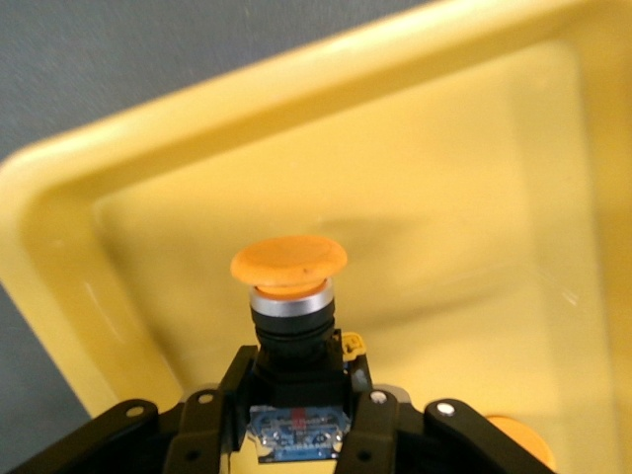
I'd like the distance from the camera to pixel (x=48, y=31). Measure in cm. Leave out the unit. 14.6
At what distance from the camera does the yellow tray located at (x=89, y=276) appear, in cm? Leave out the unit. 16.0
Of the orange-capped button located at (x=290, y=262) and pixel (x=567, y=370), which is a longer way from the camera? pixel (x=567, y=370)
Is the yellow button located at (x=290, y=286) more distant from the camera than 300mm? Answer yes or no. No
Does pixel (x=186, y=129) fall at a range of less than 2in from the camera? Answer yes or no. No
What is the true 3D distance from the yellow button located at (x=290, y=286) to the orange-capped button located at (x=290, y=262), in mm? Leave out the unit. 8
